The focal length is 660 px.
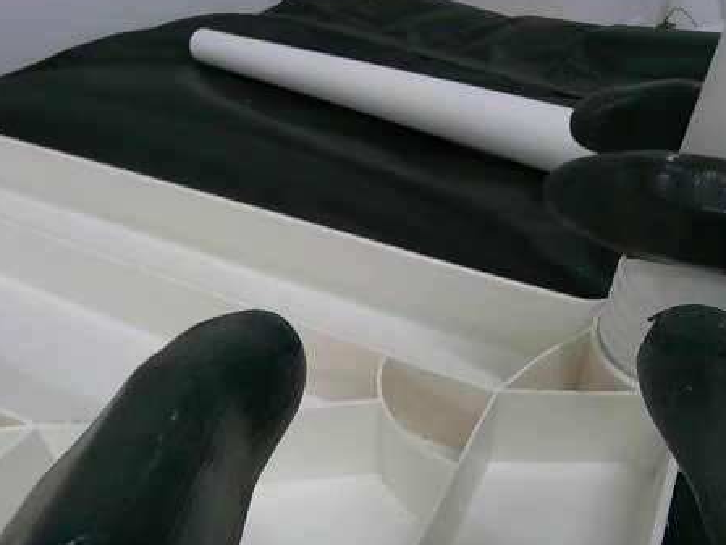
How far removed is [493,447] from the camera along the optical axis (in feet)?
0.63

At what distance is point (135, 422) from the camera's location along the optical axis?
6.7 cm

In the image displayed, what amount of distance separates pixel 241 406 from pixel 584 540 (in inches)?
5.25

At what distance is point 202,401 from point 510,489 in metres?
0.14

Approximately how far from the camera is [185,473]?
6.4cm

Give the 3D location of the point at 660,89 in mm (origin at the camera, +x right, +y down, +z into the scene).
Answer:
(91, -56, 195)

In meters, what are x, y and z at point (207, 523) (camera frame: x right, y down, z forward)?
(-0.016, 0.026, 0.067)

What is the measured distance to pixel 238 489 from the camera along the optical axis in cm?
7.8

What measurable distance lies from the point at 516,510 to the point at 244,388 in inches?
5.11

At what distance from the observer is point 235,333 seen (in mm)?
89

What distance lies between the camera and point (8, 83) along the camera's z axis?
49.4cm

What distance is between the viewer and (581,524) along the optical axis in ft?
0.58

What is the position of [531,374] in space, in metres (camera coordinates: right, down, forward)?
(0.050, 0.030, 0.193)

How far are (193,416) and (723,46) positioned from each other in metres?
0.15

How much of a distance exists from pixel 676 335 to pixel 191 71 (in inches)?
21.29

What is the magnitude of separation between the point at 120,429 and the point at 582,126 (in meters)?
0.19

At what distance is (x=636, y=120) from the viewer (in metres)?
0.20

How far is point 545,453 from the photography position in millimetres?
192
